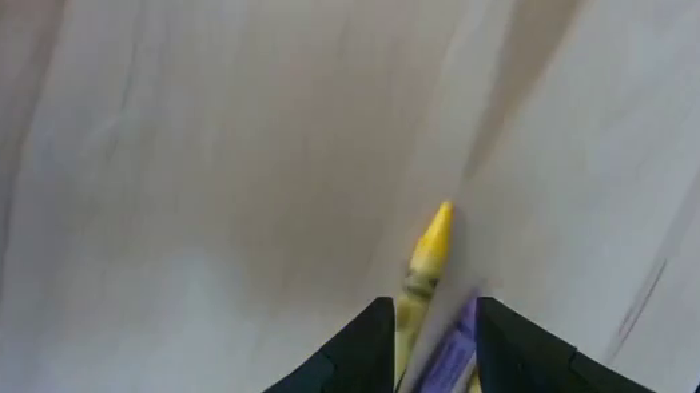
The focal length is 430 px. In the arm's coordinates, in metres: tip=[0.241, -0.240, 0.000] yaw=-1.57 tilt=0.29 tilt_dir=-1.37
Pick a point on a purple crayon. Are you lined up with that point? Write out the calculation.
Purple crayon: at (457, 346)
Going straight down, the gripper lands at: (431, 310)
Gap right in the image ~ 0.008 m
Gap up in the image ~ -0.012 m
Image right, in the arm's axes = (cos(yaw), sin(yaw)) = (cos(-1.57), sin(-1.57)) = (0.001, -1.000)
Image up, in the arm's axes = (-sin(yaw), cos(yaw)) = (1.000, 0.001)
Move = gap right * image right + gap up * image up = 0.008 * (0.001, -1.000) + (-0.012) * (1.000, 0.001) = (-0.012, -0.008) m
Target = tip + move = (0.241, -0.240) + (-0.012, -0.008) = (0.229, -0.248) m
Distance to move = sqrt((-0.012)**2 + (-0.008)**2) = 0.014 m
Lined up (within 0.02 m)? 0.014 < 0.02, so yes
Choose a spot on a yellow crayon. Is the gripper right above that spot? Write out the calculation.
Yellow crayon: at (433, 242)
Going straight down, the gripper lands at: (431, 310)
Gap right in the image ~ 0.000 m
Gap up in the image ~ 0.019 m
Image right, in the arm's axes = (cos(yaw), sin(yaw)) = (cos(-1.57), sin(-1.57)) = (0.001, -1.000)
Image up, in the arm's axes = (-sin(yaw), cos(yaw)) = (1.000, 0.001)
Move = gap right * image right + gap up * image up = 0.000 * (0.001, -1.000) + 0.019 * (1.000, 0.001) = (0.019, 0.000) m
Target = tip + move = (0.241, -0.240) + (0.019, 0.000) = (0.260, -0.240) m
Distance to move = sqrt(0.019**2 + 0.000**2) = 0.019 m
Lined up (within 0.02 m)? 0.019 < 0.02, so yes
